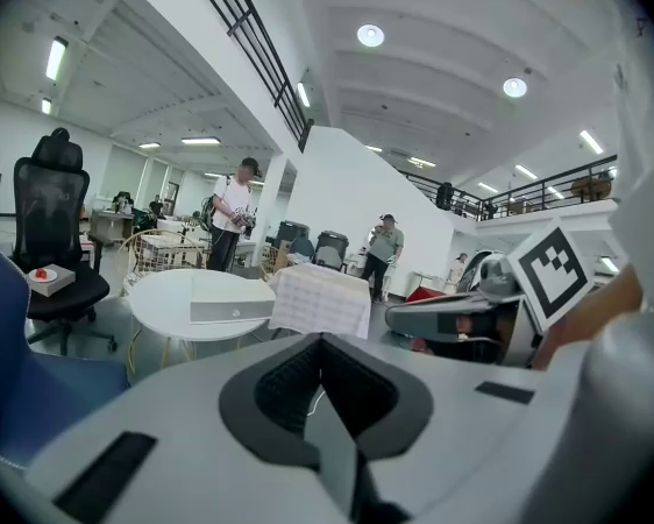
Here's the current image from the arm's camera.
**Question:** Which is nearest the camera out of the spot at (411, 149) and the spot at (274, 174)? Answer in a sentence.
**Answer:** The spot at (274, 174) is closer to the camera.

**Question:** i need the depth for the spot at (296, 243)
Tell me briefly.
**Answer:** Looks like 289 cm.

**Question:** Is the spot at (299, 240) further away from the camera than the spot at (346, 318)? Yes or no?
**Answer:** Yes

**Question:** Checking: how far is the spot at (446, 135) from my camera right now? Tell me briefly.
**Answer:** 482 cm or so.

